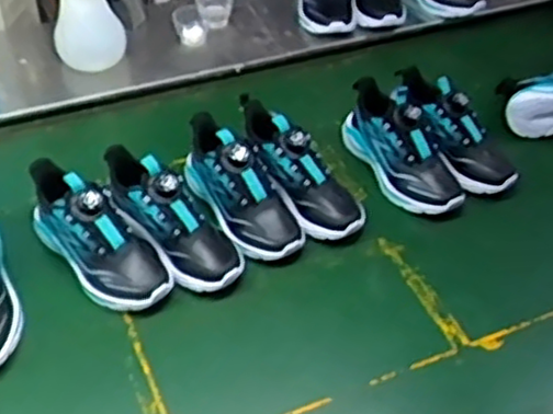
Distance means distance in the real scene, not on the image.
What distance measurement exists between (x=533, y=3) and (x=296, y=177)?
2.086 ft

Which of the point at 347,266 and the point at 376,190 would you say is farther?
the point at 376,190

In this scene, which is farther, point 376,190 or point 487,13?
point 487,13

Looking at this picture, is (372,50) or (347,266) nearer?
(347,266)

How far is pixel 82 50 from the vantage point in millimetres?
1226

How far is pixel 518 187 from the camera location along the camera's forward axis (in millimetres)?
1071

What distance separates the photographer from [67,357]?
90.1 cm

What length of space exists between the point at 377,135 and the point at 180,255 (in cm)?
32.7

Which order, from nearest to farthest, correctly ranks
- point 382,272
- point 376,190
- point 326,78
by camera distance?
point 382,272 → point 376,190 → point 326,78

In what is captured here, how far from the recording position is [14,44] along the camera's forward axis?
1.384 meters

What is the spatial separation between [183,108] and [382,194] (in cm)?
35.6

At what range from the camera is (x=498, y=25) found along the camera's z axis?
1.336 metres

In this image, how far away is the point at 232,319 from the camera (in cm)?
96.2

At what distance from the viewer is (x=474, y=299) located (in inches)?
41.43

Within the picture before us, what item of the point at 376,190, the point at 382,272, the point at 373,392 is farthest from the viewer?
the point at 376,190

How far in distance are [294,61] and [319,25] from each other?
79mm

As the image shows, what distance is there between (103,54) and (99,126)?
0.126 meters

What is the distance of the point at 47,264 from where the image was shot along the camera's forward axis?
3.282ft

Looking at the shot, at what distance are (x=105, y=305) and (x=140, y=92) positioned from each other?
39.0 cm

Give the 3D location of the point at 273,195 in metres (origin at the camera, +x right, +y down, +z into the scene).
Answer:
(-0.004, -0.015, 1.019)

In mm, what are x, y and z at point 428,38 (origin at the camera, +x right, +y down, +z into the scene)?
(269, -298, 1338)

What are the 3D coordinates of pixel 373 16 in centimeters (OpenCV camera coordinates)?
(16.2, -31.7, 126.5)

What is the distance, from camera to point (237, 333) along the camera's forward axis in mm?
956
